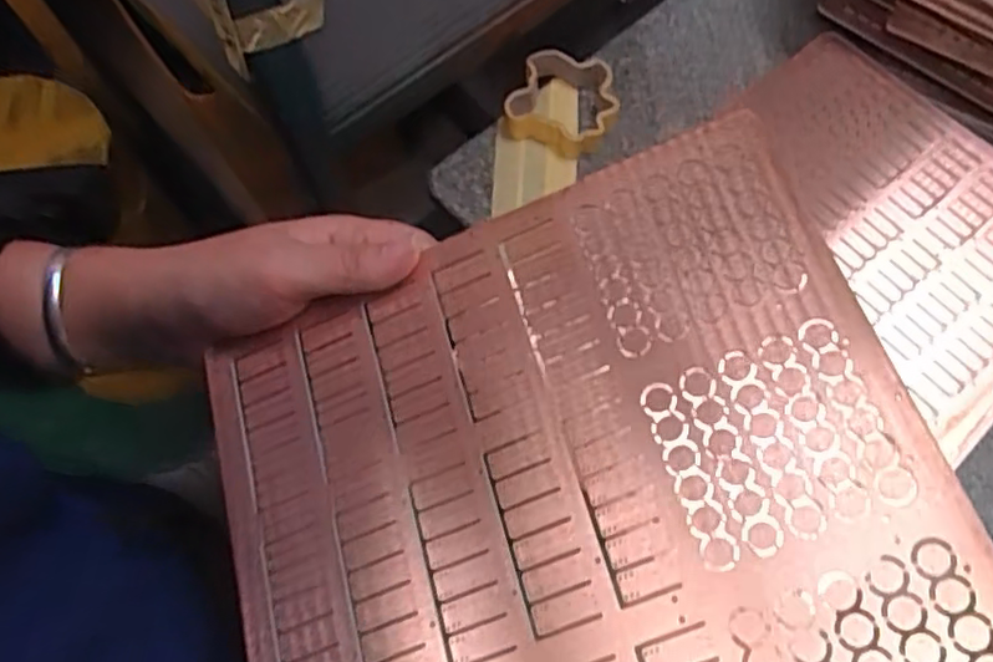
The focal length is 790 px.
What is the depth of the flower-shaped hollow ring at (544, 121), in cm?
54.1
